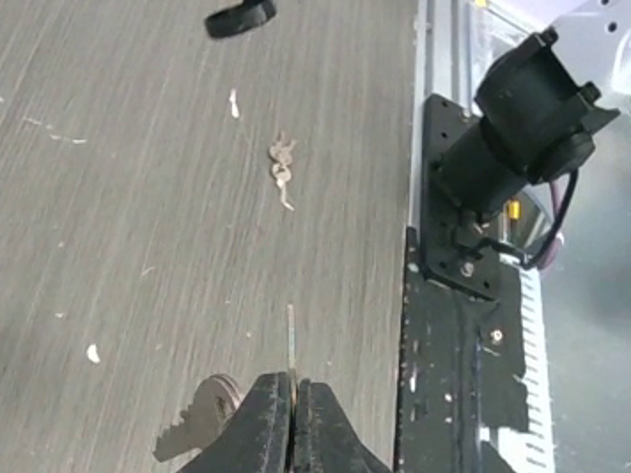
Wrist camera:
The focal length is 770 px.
1. Estimate the distance from the camera to the spot at <546, 266>.
~64.8 cm.
2. What's the distance between the spot at <575, 330> and the spot at <546, 266>?
~6.0 cm.
3. distance camera the spot at <575, 330>
~61.9 cm.
4. I'd like the distance from the camera to the spot at <286, 314>.
~48.3 cm.
5. Which of the two, the spot at <144, 314> or the spot at <545, 303>, is further from the camera?
The spot at <545, 303>.
6. If I'm looking through this camera, how far away is the spot at <490, 365>?
~54.6 cm.
